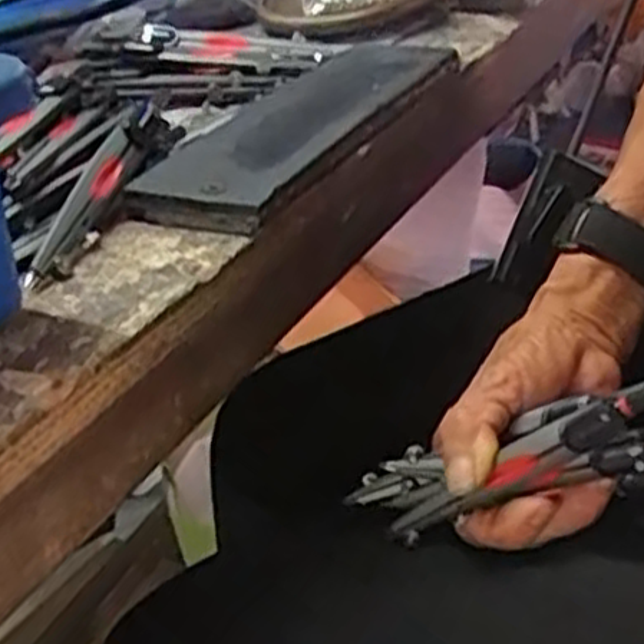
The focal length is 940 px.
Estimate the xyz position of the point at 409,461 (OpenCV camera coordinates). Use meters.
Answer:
(0.035, 0.055, 0.370)

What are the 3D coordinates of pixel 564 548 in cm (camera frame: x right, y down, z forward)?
(9.1, 8.5, 34.7)

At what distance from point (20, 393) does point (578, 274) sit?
0.808ft

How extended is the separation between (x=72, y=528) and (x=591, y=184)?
0.935 ft

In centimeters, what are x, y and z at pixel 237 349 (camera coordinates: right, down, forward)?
(-3.0, 1.0, 33.9)

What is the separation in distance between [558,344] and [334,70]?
189 mm

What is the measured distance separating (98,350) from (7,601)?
7.3cm

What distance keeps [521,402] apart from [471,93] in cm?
22.2

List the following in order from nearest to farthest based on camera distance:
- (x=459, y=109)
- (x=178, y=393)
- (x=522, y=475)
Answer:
(x=178, y=393), (x=522, y=475), (x=459, y=109)

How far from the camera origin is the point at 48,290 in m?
0.315

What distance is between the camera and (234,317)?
33.4 cm

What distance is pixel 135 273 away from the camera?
0.321 m

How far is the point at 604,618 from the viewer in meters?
0.335

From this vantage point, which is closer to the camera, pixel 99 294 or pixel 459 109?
pixel 99 294

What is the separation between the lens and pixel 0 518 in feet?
0.806

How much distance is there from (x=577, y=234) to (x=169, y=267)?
0.190 meters

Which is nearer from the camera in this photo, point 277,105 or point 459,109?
point 277,105

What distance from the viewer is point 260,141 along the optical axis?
0.389 meters

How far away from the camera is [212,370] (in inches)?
12.82

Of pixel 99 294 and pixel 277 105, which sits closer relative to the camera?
pixel 99 294

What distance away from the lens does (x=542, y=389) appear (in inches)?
14.47

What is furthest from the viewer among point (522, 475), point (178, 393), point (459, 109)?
point (459, 109)

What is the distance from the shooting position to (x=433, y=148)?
0.484 metres
